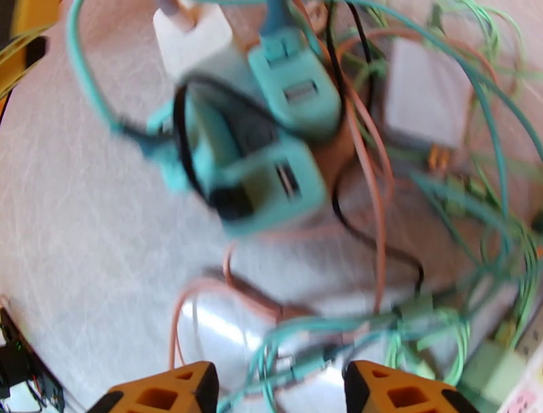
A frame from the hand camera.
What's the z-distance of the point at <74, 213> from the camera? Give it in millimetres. 212mm
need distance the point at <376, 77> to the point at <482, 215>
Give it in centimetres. 11.2cm
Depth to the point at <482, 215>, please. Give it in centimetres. 14.7cm
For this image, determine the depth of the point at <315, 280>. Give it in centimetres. 17.1cm
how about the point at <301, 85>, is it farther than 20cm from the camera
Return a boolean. False
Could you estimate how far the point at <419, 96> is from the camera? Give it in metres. 0.122m
